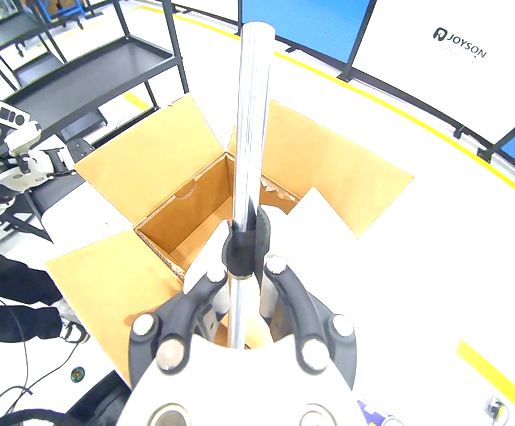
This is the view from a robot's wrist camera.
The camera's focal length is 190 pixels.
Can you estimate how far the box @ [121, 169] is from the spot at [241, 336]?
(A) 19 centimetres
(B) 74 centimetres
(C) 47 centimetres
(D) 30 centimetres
D

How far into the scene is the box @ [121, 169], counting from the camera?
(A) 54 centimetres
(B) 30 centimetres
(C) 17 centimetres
B

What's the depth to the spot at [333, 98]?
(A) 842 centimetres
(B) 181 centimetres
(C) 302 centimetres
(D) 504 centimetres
B

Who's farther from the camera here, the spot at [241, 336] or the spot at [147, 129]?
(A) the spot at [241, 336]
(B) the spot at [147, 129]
B

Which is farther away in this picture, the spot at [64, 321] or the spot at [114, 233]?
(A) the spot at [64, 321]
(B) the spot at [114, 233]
A

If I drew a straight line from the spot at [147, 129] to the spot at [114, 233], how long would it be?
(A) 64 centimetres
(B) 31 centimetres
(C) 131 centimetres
B

